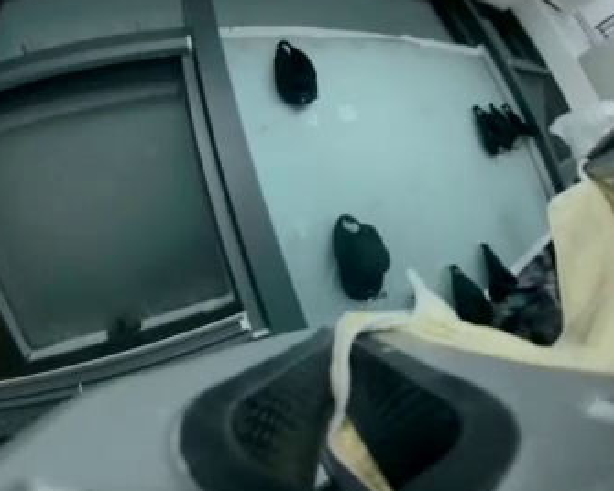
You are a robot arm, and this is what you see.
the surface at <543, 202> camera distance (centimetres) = 124.2
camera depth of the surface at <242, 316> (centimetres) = 61.3
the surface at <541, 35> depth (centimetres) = 139.6
